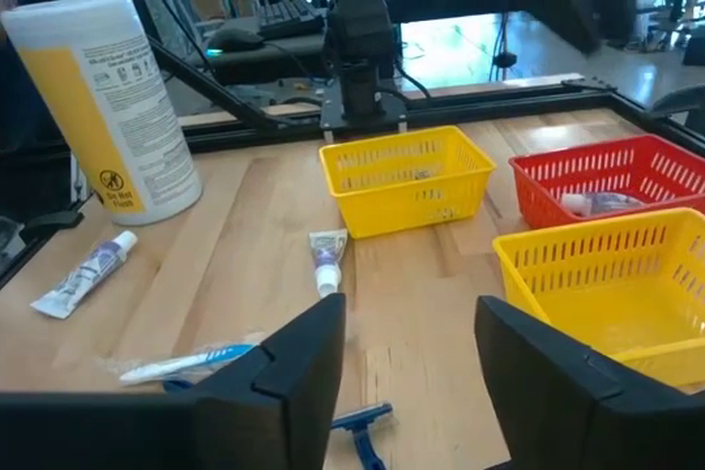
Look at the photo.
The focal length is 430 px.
> Hey, if I want the gripper to line up with the white-and-blue toothbrush at <154, 371>, should it head down or up in the picture?
down
> Looking at the picture, are the fingertips to the right or to the left of the white tube at <59, 302>?
right
> Moving the gripper left: does that take it toward the white-and-blue toothbrush at <154, 371>? Write 1 for yes and 0 for no.
1
